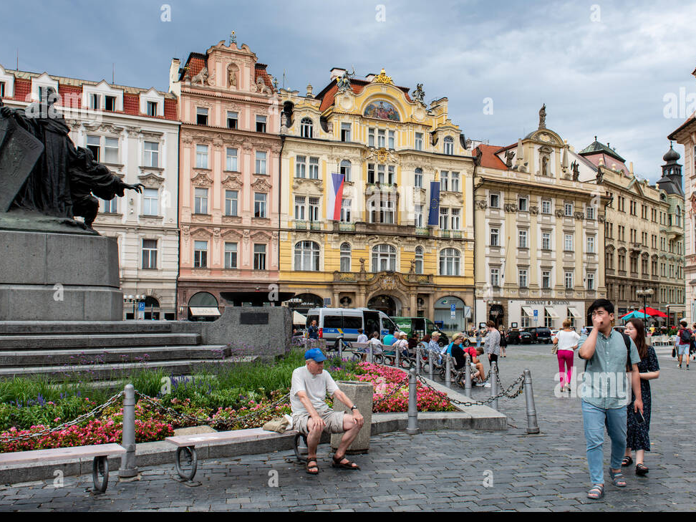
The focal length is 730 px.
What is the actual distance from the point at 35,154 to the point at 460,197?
42883mm

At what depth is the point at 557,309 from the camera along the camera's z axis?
56.3 m

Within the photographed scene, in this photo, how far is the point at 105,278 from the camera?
12827 millimetres

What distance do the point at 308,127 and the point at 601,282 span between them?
92.4 feet

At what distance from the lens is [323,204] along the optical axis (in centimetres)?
4871

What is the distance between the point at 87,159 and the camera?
14.0m

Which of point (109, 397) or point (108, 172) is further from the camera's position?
point (108, 172)

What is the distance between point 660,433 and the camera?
1013 centimetres

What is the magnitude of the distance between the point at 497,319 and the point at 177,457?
48.7m

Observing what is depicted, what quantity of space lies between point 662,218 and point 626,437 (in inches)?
3019

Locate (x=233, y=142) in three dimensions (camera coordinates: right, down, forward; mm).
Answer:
(-7131, -7447, 46036)

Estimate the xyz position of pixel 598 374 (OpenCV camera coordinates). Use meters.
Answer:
(2.28, 1.04, 6.62)

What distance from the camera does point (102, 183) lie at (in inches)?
556

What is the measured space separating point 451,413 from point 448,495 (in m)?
4.14

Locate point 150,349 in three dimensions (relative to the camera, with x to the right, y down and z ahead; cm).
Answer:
(-309, 139, 1171)

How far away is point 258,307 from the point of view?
14.2 metres

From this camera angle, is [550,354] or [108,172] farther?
[550,354]

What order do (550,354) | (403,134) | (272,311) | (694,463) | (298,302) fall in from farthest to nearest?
(403,134)
(298,302)
(550,354)
(272,311)
(694,463)

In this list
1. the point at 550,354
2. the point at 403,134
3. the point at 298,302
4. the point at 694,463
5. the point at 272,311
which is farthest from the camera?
the point at 403,134

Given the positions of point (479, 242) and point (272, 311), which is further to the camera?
point (479, 242)

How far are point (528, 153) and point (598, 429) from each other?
5245cm

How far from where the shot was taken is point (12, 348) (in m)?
10.6

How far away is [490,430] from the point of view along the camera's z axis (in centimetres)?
1040
